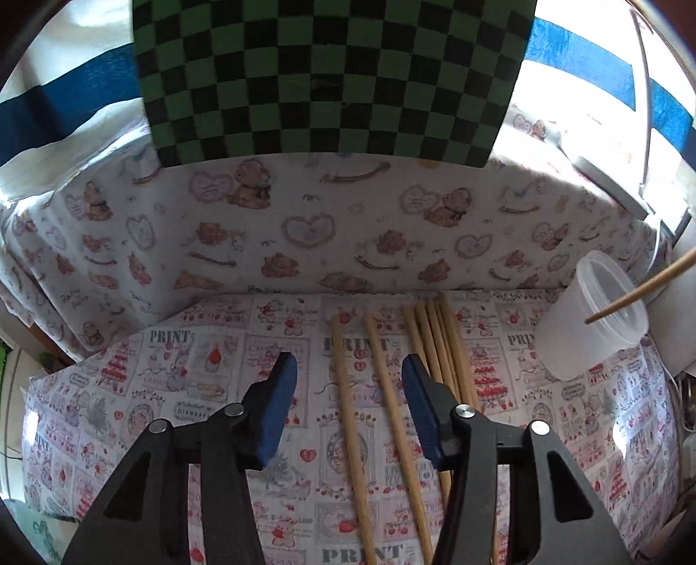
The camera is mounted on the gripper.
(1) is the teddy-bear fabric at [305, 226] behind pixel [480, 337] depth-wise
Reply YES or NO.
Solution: NO.
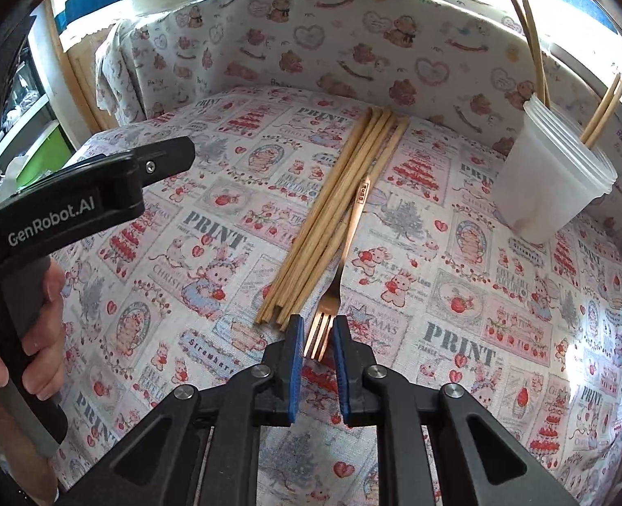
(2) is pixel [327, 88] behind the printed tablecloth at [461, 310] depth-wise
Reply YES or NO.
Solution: YES.
